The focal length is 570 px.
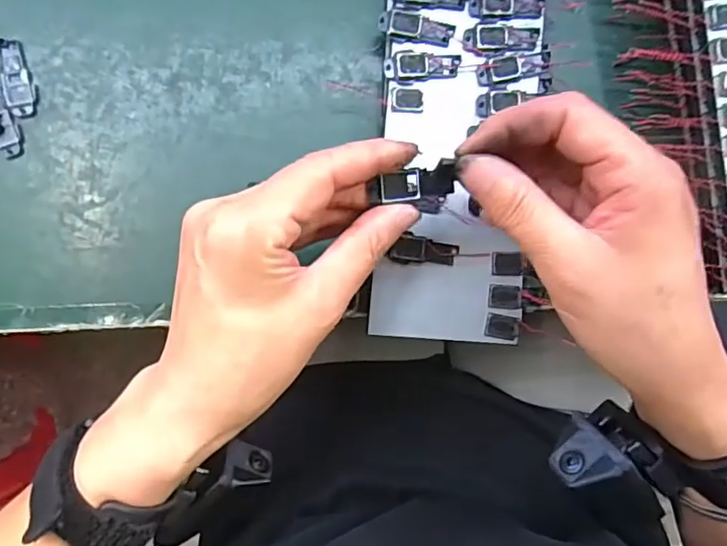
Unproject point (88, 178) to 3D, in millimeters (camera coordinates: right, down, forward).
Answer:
(-145, -50, 300)

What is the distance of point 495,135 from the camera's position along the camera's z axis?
0.22 m

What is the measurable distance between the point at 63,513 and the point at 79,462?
2.0 centimetres

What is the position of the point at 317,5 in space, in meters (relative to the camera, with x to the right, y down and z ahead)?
(-0.025, -0.146, 0.310)

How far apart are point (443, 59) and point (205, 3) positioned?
0.13 meters

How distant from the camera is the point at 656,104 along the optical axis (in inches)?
12.71

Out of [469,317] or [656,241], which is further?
[469,317]

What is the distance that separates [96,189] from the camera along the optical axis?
0.30 meters

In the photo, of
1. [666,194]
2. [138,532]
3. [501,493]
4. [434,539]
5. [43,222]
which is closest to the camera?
[666,194]

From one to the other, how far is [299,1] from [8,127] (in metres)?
0.17

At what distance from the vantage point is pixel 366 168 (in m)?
0.22

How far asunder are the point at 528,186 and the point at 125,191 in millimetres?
209

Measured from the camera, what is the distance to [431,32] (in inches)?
11.70

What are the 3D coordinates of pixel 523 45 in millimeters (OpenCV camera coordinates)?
(85, -120, 300)

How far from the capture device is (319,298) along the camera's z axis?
22.2 cm

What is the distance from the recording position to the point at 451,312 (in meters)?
0.30

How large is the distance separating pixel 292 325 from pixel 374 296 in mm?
87

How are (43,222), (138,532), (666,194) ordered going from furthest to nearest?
(43,222)
(138,532)
(666,194)

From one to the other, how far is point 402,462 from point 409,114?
0.806 feet

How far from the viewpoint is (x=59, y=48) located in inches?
11.75

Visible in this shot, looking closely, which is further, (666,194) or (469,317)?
(469,317)

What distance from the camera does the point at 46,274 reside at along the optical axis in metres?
0.30

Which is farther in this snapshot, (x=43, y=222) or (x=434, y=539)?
(x=43, y=222)
